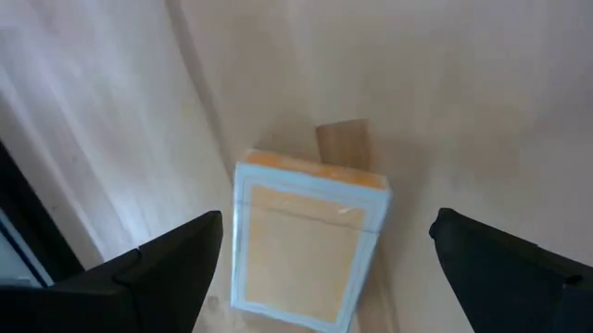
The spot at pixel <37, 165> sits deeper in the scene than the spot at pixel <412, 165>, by 4.7 cm.
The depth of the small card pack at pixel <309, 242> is 13.9 cm.
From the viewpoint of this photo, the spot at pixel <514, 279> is 7.0 cm away.
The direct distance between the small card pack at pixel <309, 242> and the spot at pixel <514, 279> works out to 8.4 cm.
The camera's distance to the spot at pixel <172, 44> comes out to 13.2 cm.
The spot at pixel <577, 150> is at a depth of 11.6 cm.
